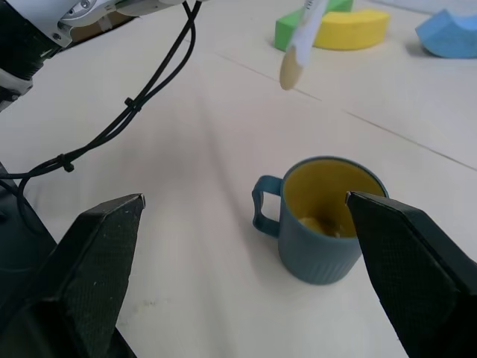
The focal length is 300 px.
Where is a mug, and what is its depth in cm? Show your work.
Location: (323, 215)
Opposite edges: (285, 267), (338, 157)
Apparent size = sqrt((338 - 285)**2 + (267 - 157)**2) = 122 px
Actual size ~ 10.5 cm
Depth = focal length * actual size / apparent size = 300 * 10.5 / 122 = 25.8 cm
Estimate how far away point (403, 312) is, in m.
0.071
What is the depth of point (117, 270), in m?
0.077
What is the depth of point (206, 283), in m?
0.261
